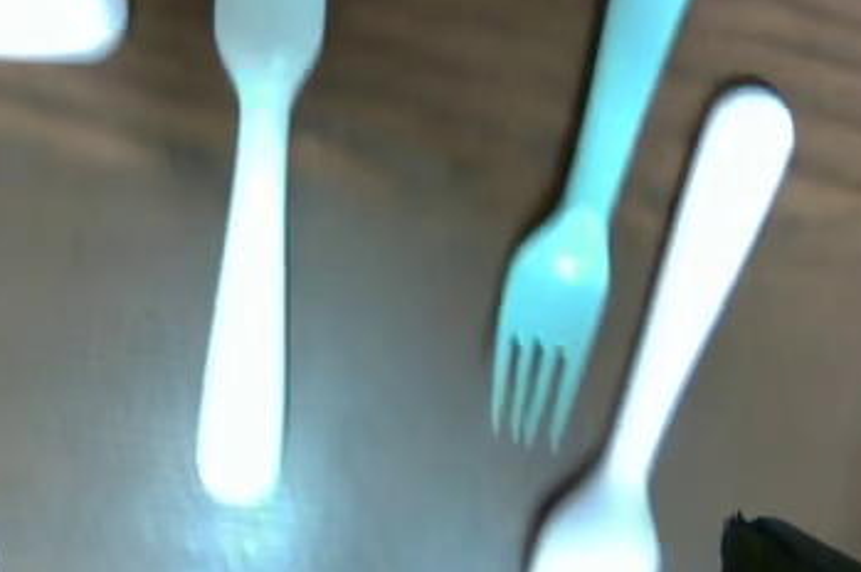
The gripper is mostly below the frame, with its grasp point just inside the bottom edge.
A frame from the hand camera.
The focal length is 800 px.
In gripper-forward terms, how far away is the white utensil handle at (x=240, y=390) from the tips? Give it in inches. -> 4.1 in
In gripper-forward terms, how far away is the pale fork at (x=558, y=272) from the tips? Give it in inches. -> 4.4 in
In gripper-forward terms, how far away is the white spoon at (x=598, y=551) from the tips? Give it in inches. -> 3.6 in
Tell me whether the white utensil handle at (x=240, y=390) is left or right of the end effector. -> left
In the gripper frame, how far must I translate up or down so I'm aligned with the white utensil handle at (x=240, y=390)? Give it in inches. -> down: 1.8 in
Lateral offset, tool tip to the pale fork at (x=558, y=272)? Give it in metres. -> right: 0.054 m
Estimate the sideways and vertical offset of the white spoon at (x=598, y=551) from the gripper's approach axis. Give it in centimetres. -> right: 6.8 cm; down: 8.9 cm
